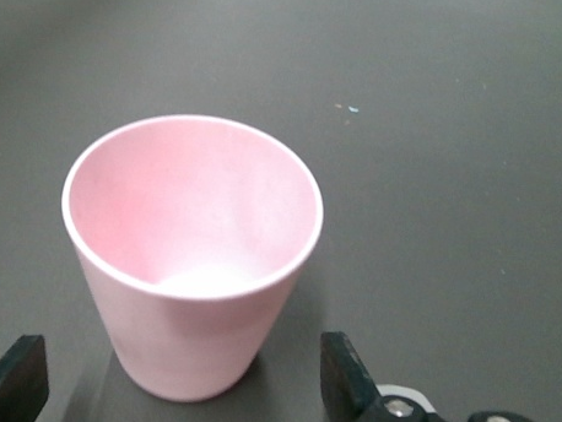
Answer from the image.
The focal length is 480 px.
Measured at the fingertips, my distance to the pink cup near (192, 212) is 0.058 m.
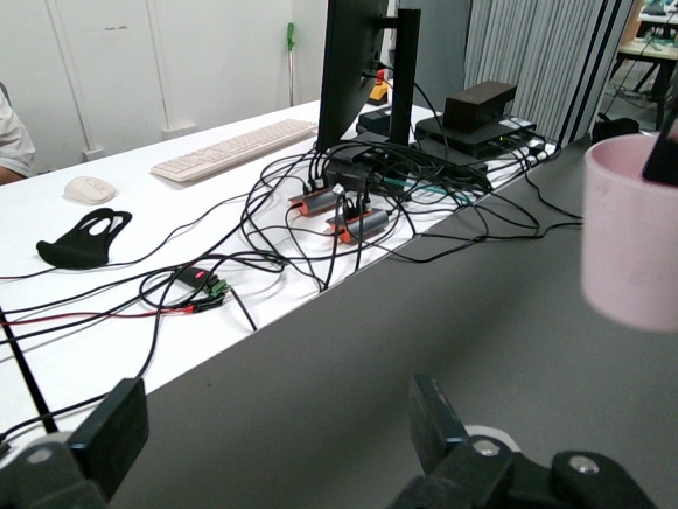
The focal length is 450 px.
Measured at the fingertips, my distance to the cup near (629, 231) is 0.240 m.
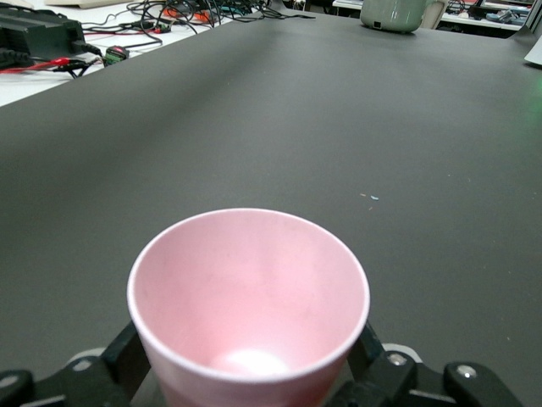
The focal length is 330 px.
Measured at the fingertips, my distance to the pink cup near (249, 298) is 0.022 m.
